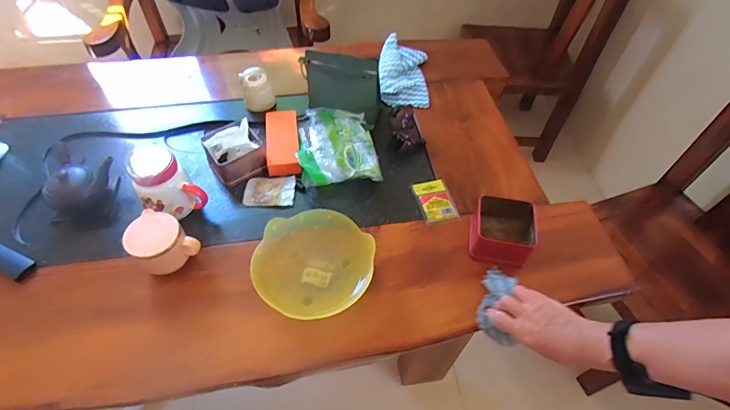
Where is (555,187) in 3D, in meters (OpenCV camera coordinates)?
(0.873, -0.081, 1.855)

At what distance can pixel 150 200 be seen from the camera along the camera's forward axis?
2.237 feet

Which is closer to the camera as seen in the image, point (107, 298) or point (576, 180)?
point (107, 298)

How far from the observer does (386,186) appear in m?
0.811

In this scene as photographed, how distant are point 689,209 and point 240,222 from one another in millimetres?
1272

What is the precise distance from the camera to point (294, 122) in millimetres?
863

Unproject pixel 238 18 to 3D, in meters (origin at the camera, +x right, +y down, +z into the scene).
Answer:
(-0.463, -0.685, 1.483)

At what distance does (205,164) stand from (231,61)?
1.054ft

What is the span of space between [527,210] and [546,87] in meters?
1.007

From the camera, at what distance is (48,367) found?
58.0 centimetres

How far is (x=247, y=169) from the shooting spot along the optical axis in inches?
31.49

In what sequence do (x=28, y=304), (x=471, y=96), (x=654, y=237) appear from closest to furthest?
1. (x=28, y=304)
2. (x=471, y=96)
3. (x=654, y=237)

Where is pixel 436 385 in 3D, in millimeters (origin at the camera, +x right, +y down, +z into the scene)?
(224, 566, 1265)

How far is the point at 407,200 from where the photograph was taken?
78.7 centimetres

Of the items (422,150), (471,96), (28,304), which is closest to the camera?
(28,304)

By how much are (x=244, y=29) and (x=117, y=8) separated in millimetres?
425

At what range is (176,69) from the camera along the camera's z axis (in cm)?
113.0

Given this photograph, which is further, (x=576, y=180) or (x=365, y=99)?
(x=576, y=180)

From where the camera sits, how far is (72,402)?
1.806 feet

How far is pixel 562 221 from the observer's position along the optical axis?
0.752 meters

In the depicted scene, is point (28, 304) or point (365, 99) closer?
point (28, 304)

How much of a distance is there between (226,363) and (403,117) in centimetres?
54.8

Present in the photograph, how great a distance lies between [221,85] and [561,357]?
0.923 meters
